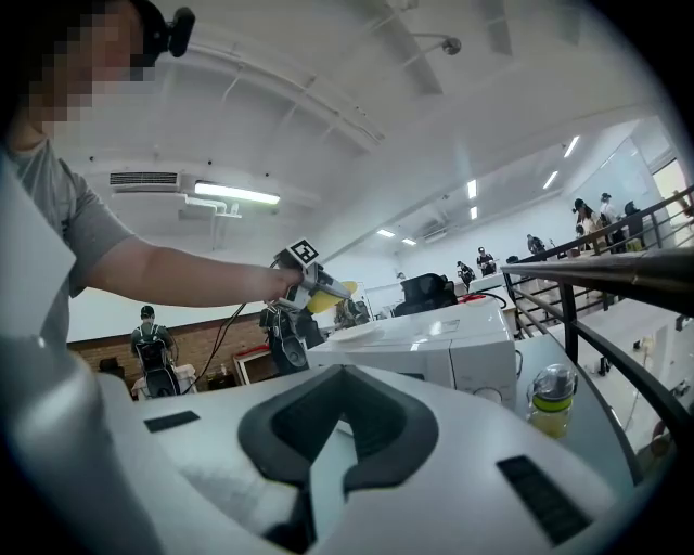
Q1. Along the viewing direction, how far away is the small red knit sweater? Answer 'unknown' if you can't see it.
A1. unknown

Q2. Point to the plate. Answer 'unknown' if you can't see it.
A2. column 349, row 335

